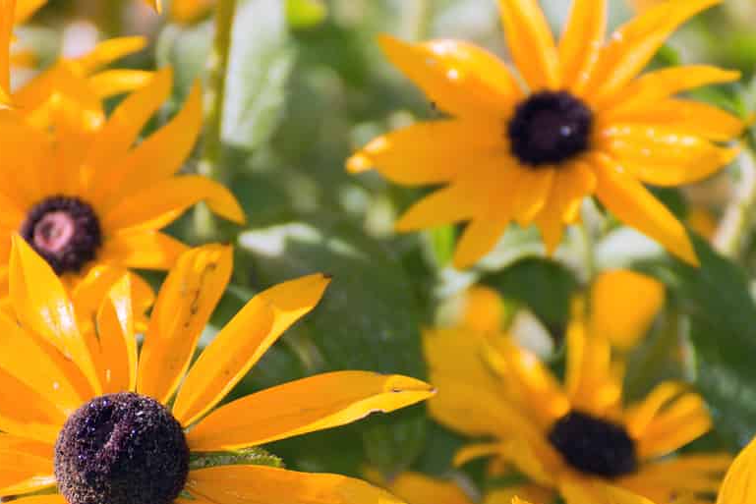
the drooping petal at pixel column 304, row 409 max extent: 30mm.
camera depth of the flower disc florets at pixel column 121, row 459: 242mm.
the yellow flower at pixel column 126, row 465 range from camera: 242mm.
